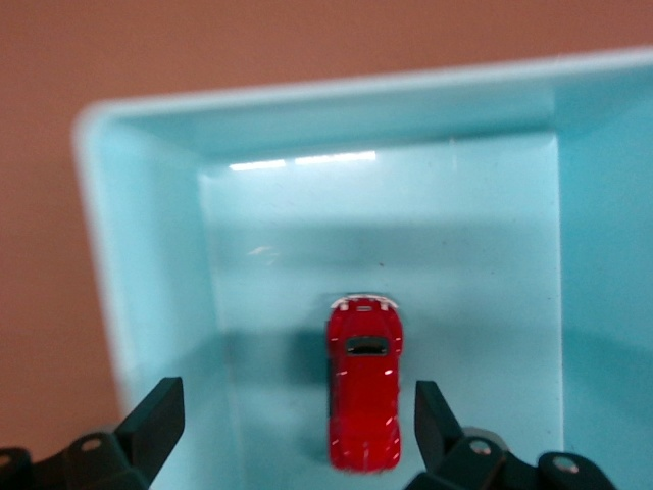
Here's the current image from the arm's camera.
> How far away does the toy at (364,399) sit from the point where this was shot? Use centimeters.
Roughly 20.8 centimeters from the viewpoint.
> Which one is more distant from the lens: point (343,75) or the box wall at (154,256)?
Point (343,75) is the more distant one.
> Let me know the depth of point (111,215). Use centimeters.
Around 14.9 centimeters.
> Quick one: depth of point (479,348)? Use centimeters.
Looks like 25.4 centimeters.
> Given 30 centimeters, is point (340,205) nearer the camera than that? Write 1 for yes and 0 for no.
1
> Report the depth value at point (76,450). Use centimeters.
That's 10.2 centimeters.
